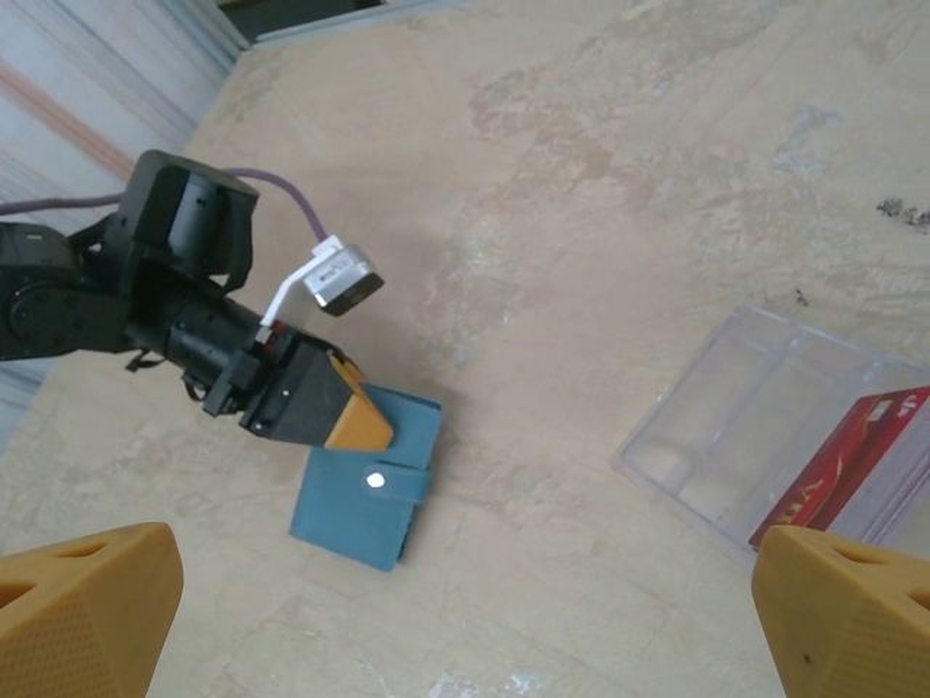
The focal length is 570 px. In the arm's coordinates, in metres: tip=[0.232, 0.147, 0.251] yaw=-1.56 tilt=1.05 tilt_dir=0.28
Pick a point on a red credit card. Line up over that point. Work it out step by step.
Red credit card: pixel (876, 420)
Where the gripper would land: (673, 635)
Offset right in the image ≈ 0.101 m
Offset up in the image ≈ 0.073 m
Image right, in the arm's axes = (cos(yaw), sin(yaw)) = (cos(-1.56), sin(-1.56)) = (0.011, -1.000)
Image up, in the arm's axes = (-sin(yaw), cos(yaw)) = (1.000, 0.011)
Move = offset right × image right + offset up × image up = 0.101 × (0.011, -1.000) + 0.073 × (1.000, 0.011) = (0.074, -0.100) m
New position = tip + move = (0.232, 0.147) + (0.074, -0.100) = (0.306, 0.047) m
Length of the move = √(0.074² + (-0.100)²) = 0.124 m
Lined up already (within 0.02 m)? 0.124 ≥ 0.02, so no
